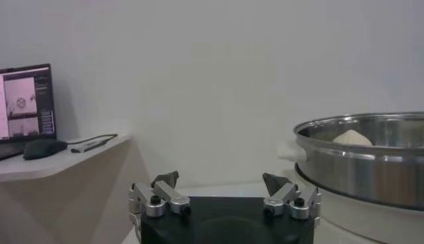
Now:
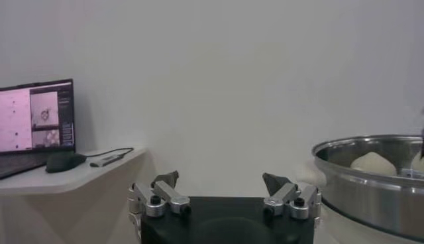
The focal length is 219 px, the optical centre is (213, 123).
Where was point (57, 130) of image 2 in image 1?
[35, 118]
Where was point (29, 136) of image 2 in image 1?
[5, 125]
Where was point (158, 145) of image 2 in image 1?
[142, 131]
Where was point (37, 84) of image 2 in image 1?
[11, 70]
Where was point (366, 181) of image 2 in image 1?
[343, 153]
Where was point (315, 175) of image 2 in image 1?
[296, 152]
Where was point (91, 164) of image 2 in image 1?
[71, 150]
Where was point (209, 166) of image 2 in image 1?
[195, 151]
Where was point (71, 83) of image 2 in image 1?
[48, 68]
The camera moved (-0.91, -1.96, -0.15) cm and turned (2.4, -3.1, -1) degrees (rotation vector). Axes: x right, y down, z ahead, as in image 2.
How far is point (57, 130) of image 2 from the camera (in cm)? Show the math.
Match in image 1: (35, 118)
Lens distortion: small
Corrected for the turn = (35, 118) rotated by (-2.4, 3.1, 1) degrees = (54, 124)
Parallax in y = 124 − 130 = -6 px, too small to triangulate
Depth ≈ 72.5 cm
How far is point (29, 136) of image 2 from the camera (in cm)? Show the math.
Match in image 1: (5, 125)
Lens distortion: small
Corrected for the turn = (5, 125) rotated by (-2.4, 3.1, 1) degrees = (26, 131)
Parallax in y = 131 − 136 = -5 px, too small to triangulate
Depth ≈ 74.4 cm
